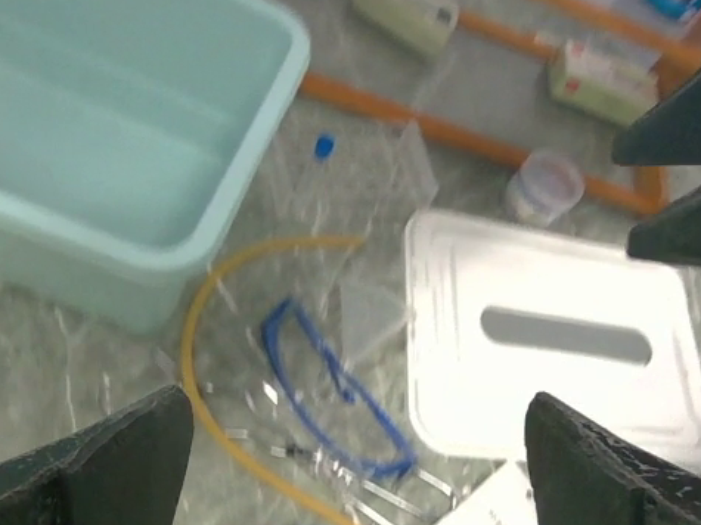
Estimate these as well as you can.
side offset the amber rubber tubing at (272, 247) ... 82 millimetres left
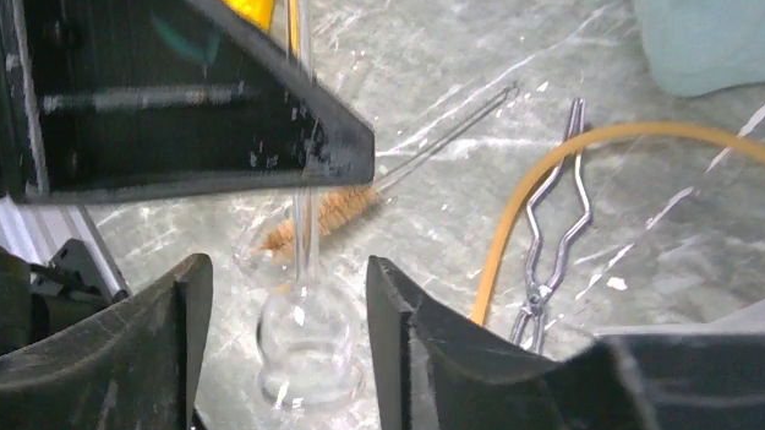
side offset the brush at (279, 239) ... 15 millimetres left
